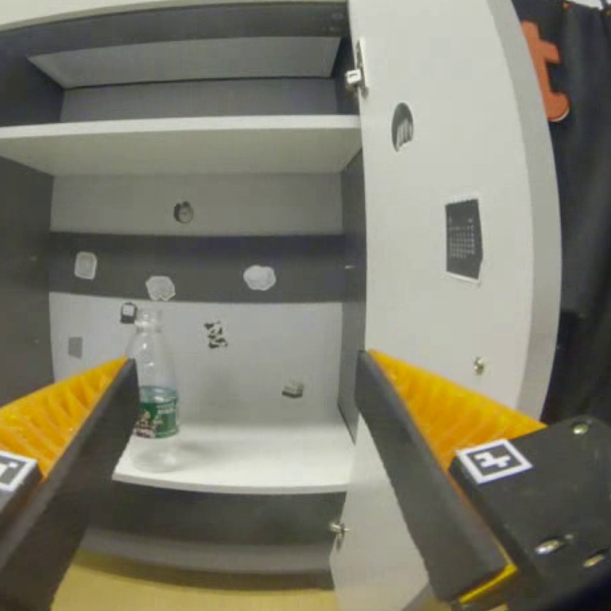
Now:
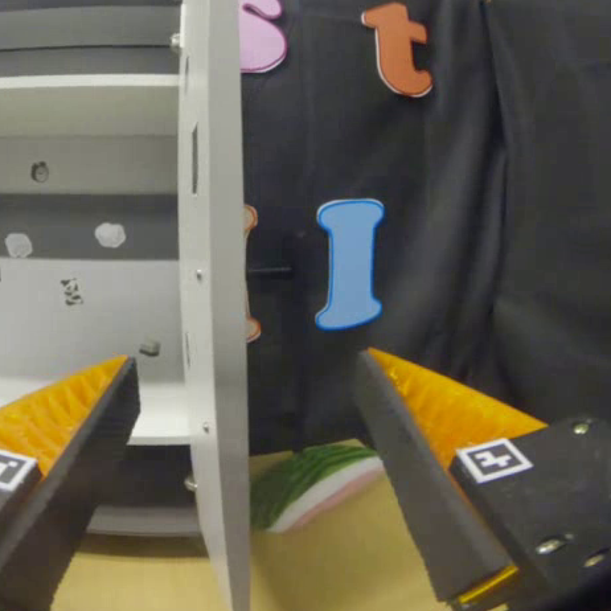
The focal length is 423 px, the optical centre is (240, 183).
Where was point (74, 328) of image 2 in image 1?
[216, 371]
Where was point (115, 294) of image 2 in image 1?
[263, 337]
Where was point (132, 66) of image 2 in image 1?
[284, 101]
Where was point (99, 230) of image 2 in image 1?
[248, 273]
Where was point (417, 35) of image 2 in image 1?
[549, 54]
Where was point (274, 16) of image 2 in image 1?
hidden
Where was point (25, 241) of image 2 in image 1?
[168, 284]
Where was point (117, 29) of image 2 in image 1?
[265, 61]
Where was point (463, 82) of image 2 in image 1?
[597, 103]
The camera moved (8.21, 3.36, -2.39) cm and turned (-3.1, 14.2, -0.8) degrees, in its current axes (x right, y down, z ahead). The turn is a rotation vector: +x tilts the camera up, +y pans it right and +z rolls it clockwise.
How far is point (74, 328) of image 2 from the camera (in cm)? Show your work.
Match in image 1: (216, 371)
Lens distortion: too large to triangulate
Estimated depth ≈ 62.8 cm
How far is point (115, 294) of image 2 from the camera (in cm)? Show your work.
Match in image 1: (263, 337)
Lens distortion: too large to triangulate
Estimated depth ≈ 65.1 cm
